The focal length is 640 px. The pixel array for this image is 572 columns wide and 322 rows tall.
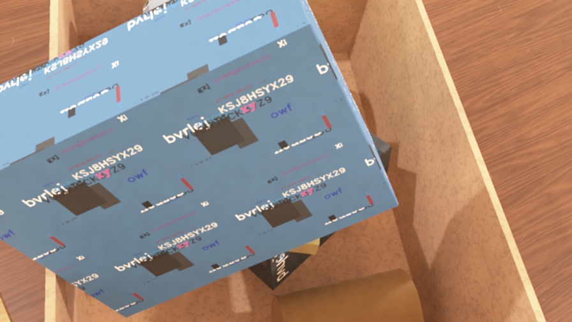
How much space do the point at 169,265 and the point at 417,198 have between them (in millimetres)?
261

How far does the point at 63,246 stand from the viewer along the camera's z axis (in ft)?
1.145

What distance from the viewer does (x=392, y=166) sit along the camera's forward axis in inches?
24.34

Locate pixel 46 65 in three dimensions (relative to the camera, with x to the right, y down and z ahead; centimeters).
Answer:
(-12.3, -4.9, 32.8)

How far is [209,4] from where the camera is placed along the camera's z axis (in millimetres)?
304

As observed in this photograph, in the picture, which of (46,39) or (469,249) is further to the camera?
(46,39)

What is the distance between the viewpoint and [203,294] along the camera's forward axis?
55.1 cm

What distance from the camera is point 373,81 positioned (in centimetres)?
65.3

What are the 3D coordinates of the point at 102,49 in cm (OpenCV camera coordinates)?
(-9.1, -5.5, 31.7)

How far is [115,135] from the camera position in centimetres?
29.4

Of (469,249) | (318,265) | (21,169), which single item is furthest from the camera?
(318,265)

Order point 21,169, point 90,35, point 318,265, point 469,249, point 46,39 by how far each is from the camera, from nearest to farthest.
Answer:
1. point 21,169
2. point 469,249
3. point 318,265
4. point 90,35
5. point 46,39

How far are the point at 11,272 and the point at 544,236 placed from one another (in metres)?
0.502

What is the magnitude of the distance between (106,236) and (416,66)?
1.034ft

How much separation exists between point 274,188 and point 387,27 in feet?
1.017

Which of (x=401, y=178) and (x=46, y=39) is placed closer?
(x=401, y=178)

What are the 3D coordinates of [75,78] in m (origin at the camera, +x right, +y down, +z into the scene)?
(-0.103, -0.040, 0.312)

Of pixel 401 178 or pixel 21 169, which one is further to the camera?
pixel 401 178

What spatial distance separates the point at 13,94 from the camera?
1.067 feet

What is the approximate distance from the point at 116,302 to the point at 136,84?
0.567 ft

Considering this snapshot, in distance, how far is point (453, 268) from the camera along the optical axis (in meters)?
0.508

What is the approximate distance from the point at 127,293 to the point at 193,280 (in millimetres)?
41

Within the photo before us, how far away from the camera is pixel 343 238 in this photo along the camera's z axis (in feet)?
1.971
